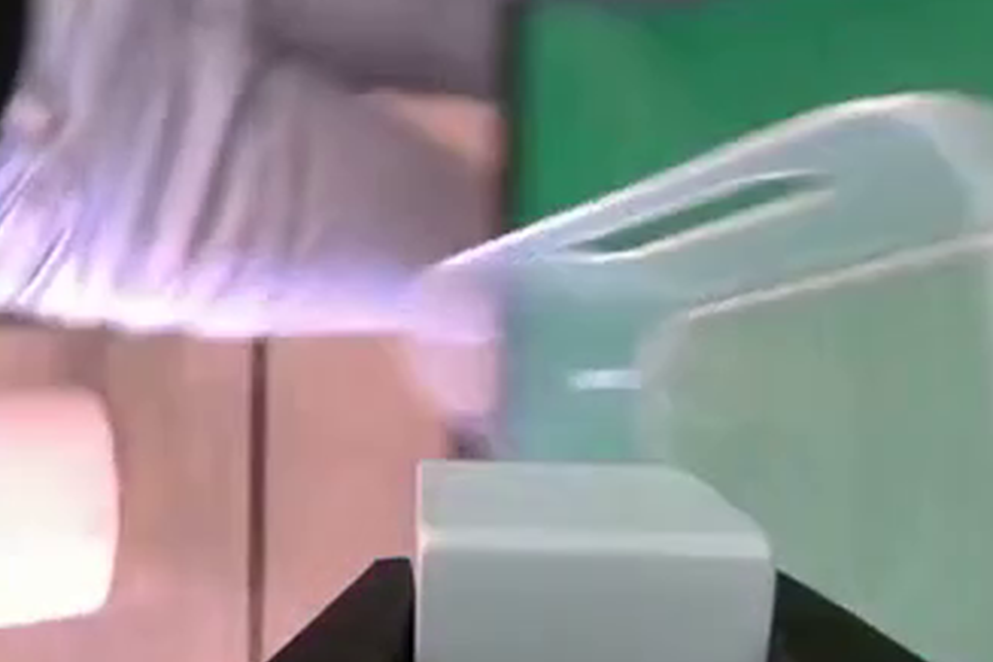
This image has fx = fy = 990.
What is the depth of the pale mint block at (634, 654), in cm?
8.2
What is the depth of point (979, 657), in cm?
21.1
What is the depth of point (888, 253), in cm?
22.6
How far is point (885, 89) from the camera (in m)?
0.225
